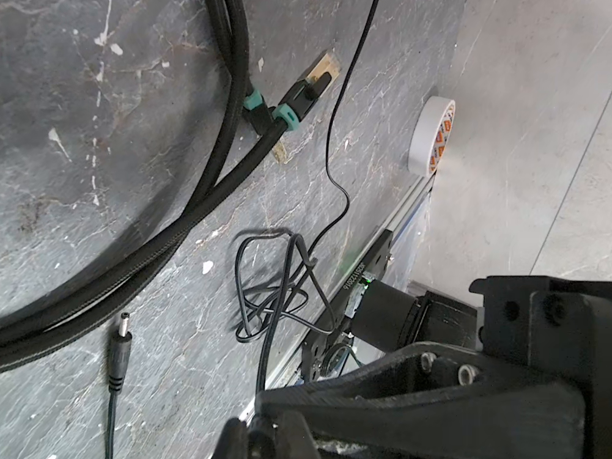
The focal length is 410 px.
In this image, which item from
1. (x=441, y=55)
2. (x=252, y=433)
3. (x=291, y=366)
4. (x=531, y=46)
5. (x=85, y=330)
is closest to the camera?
(x=252, y=433)

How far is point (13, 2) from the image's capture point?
0.304 feet

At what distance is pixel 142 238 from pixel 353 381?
95mm

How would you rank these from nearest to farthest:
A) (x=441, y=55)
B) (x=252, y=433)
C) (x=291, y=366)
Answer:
(x=252, y=433) < (x=291, y=366) < (x=441, y=55)

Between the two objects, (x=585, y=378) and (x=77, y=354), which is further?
(x=77, y=354)

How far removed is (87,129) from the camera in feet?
0.402

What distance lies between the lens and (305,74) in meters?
0.189

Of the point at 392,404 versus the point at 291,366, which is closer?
the point at 392,404

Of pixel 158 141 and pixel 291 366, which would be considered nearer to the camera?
pixel 158 141

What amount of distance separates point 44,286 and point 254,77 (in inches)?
4.80

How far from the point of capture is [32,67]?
0.102 metres

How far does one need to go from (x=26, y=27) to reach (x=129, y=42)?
33mm

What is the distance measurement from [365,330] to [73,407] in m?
0.319

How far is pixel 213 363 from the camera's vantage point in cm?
24.9

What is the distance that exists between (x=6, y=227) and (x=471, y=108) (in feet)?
2.013

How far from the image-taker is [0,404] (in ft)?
0.422

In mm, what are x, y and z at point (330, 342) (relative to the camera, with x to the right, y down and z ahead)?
(21, 104, 419)

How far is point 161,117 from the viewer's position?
147mm

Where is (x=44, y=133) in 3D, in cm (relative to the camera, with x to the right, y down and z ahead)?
(-7.6, -2.6, 11.1)

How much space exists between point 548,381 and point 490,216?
2.001 ft

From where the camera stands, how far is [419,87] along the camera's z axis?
44.8 centimetres

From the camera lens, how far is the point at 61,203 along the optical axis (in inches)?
4.85

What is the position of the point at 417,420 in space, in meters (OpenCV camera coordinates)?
(0.027, 0.045, 0.109)
